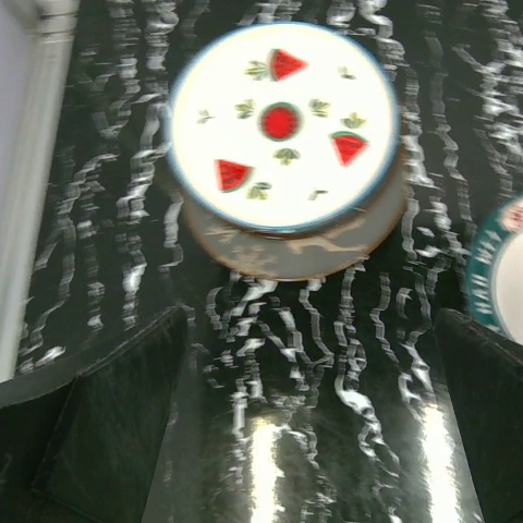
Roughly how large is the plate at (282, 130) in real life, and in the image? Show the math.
True size ≈ 20.7 cm
Opposite edges: (167, 128), (399, 128)
Size in pixels = 399 − 167 = 232 px
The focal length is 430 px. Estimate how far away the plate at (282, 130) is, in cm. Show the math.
Distance = focal length × true size / size in pixels = 430 × 20.7 / 232 = 38.4 cm
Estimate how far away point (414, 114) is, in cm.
44.8
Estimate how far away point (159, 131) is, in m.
0.46
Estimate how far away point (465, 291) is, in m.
0.39
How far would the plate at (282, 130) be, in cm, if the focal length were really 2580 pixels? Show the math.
Distance = focal length × true size / size in pixels = 2580 × 20.7 / 232 = 230.2 cm
